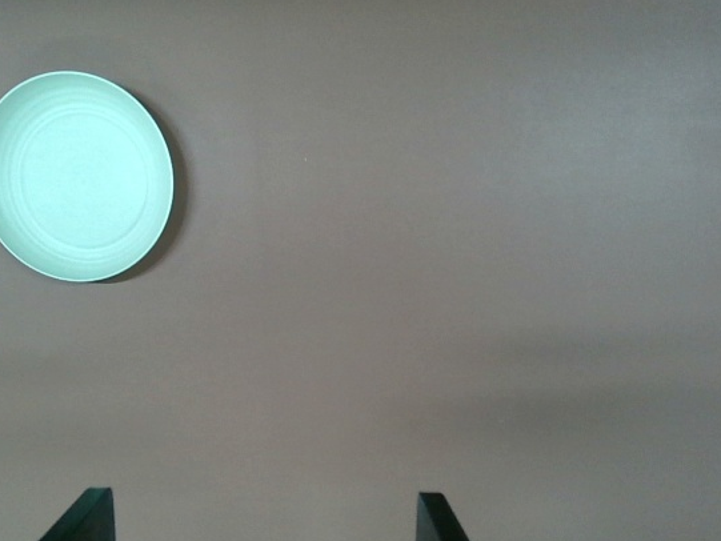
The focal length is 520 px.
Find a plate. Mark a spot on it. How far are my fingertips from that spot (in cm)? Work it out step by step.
Where the fingertips would meet: at (270, 501), depth ≈ 16.4 cm
Plate: at (75, 172), depth ≈ 58.7 cm
Ahead = object depth - fingertip depth = 58.7 - 16.4 = 42.3 cm
Right of the fingertips ≈ -25.2 cm
Down from the fingertips ≈ -22.2 cm
Total distance = √(ahead² + right² + down²) = √(42.3² + (-25.2)² + (-22.2)²) = 54.0 cm
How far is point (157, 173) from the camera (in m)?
0.577
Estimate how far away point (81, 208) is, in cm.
59.3
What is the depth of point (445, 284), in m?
0.586
